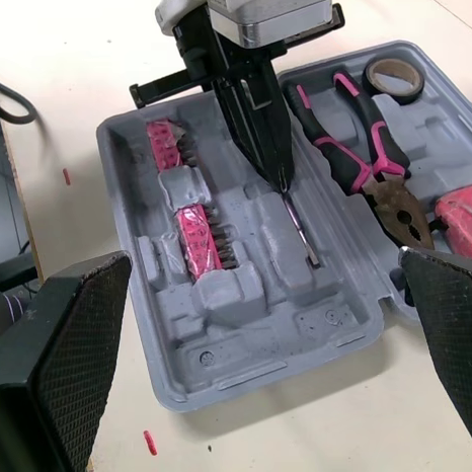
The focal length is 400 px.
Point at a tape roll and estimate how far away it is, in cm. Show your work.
Pixel: (390, 76)
Endpoints: (365, 70), (423, 89)
Span in the image = sqrt((423 - 365)^2 + (89 - 70)^2) = 61 px
Real span: about 4.4 cm
Distance from the camera = focal length * real span / span in the image = 400 * 4.4 / 61 = 28.9 cm
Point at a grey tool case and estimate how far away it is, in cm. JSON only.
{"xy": [242, 329], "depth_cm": 21.3}
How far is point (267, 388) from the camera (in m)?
0.203
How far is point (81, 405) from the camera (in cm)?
6.9
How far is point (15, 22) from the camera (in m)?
0.391
